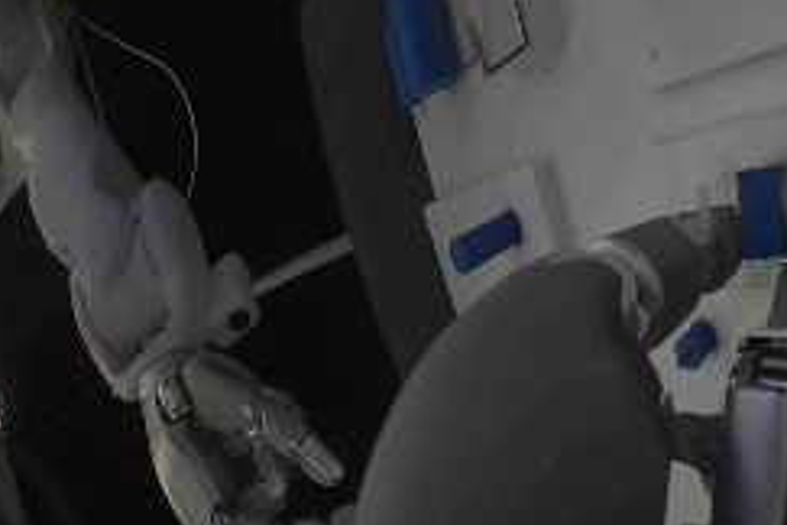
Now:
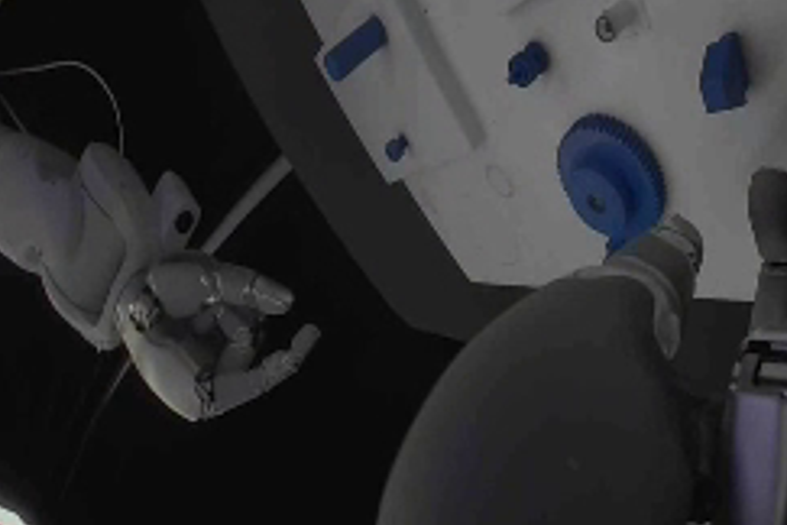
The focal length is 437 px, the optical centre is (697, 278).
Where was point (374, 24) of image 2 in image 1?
[509, 219]
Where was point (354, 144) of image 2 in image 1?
[441, 302]
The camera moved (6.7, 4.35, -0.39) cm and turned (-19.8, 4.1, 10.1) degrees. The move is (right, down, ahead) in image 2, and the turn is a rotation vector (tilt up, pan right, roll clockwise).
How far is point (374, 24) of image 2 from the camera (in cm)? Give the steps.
In image 1: (509, 219)
Lens distortion: too large to triangulate
Estimated depth ≈ 19.8 cm
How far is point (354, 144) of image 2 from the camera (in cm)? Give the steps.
In image 1: (441, 302)
Lens distortion: too large to triangulate
Estimated depth ≈ 34.0 cm
